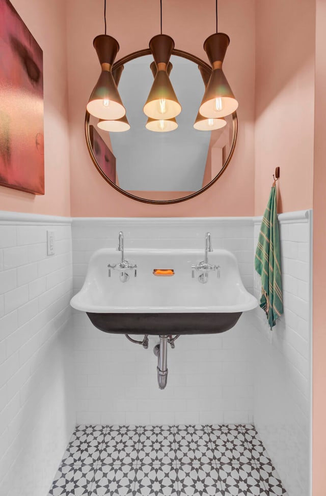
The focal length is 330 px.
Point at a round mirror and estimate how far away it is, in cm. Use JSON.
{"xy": [161, 150], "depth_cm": 178.5}
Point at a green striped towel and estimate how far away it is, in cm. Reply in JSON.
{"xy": [270, 262], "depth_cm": 151.9}
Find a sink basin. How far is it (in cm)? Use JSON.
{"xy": [163, 293], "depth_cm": 179.3}
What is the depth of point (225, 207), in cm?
183.0
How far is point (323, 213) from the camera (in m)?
1.252
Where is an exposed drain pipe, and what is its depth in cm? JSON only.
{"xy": [162, 360], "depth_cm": 161.6}
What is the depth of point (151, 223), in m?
1.821
